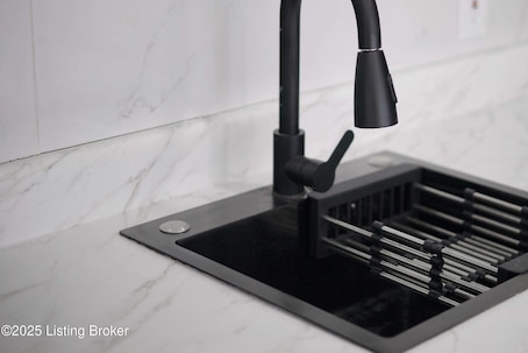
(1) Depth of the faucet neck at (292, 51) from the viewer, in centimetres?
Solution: 209.2 centimetres
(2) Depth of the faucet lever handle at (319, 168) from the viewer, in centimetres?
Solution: 206.6 centimetres
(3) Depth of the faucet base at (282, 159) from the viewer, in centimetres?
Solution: 213.6 centimetres
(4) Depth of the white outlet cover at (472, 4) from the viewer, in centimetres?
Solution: 265.2 centimetres
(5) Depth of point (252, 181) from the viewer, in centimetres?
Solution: 223.1 centimetres
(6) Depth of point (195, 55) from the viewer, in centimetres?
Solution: 214.7 centimetres
